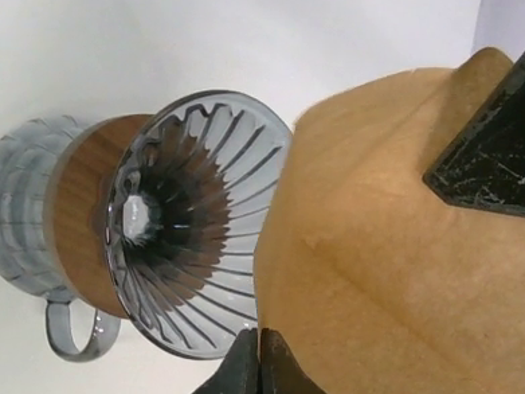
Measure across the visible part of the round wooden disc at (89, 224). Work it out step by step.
Real size ≈ 7.9 cm
Opposite edges: (81, 297), (101, 122)
Apparent size = √((101 - 81)² + (297 - 122)²) = 176 px
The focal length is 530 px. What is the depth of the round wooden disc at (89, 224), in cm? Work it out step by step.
Depth = focal length × real size / apparent size = 530 × 7.9 / 176 = 23.8 cm
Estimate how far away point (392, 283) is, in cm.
16.5
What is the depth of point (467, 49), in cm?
65.8
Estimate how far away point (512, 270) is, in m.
0.151
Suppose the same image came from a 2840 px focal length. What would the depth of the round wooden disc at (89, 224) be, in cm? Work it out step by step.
Depth = focal length × real size / apparent size = 2840 × 7.9 / 176 = 127.5 cm
